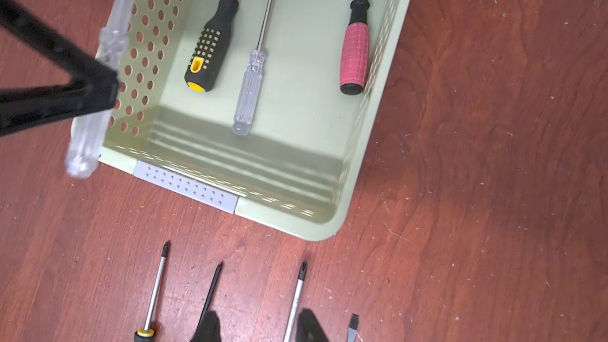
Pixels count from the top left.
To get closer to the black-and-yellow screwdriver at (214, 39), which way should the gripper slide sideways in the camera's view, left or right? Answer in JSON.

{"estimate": "left"}

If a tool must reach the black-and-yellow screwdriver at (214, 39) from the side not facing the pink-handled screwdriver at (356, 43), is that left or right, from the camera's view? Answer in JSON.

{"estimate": "left"}

